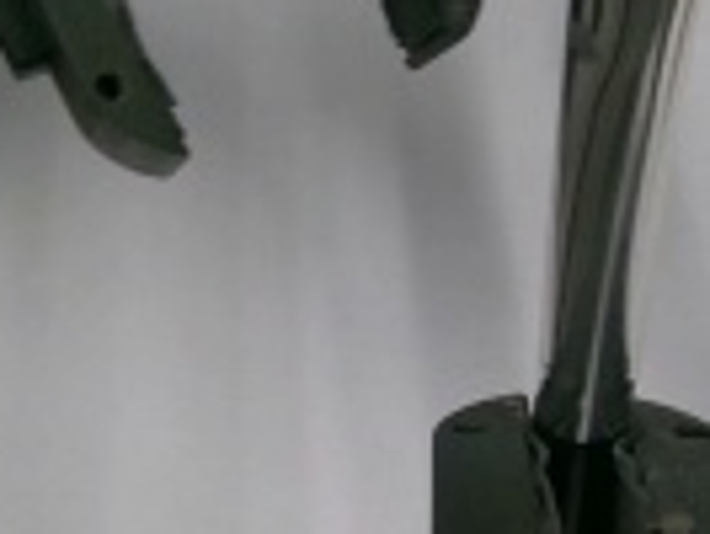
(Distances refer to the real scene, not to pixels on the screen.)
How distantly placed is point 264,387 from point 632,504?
174mm

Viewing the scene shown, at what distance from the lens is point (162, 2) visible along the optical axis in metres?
0.34

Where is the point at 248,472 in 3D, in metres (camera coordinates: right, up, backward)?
(-0.022, -0.044, -0.245)

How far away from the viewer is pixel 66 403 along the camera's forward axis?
0.26m

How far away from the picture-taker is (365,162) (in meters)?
0.29

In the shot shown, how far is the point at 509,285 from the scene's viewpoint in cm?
26.4

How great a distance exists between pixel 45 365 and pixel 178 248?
4.2 cm

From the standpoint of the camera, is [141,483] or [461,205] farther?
[461,205]

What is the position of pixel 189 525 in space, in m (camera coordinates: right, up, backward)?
(-0.034, -0.054, -0.240)

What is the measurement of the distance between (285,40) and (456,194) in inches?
2.89

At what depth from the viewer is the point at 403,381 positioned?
0.828 feet

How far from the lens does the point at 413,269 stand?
0.889 ft

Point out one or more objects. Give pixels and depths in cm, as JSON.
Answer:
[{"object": "silver ferrule", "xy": [621, 141], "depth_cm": 8.3}]

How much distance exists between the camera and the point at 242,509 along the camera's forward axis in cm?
24.0

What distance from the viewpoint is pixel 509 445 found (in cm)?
10.2

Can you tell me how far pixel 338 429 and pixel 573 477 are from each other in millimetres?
148
